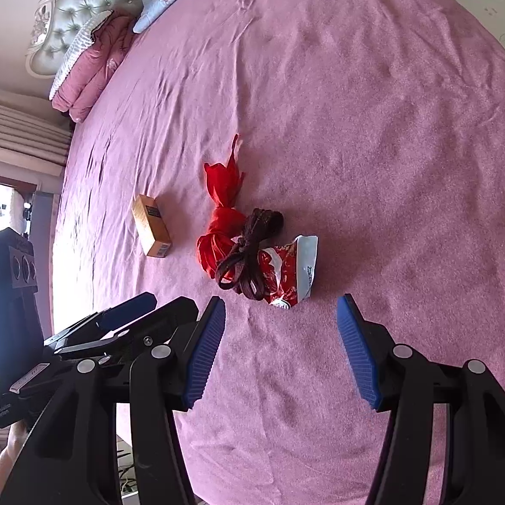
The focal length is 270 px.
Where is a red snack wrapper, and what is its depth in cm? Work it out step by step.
Location: (287, 266)
Endpoints: (287, 244), (289, 307)
Size in pixels = sqrt((289 - 287)**2 + (307 - 244)**2) = 63 px
Physical size ~ 6.2 cm
Distance = focal length * physical size / size in pixels = 270 * 6.2 / 63 = 26.6 cm
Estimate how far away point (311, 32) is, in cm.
30.2
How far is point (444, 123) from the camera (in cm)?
20.4
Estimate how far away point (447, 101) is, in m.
0.203
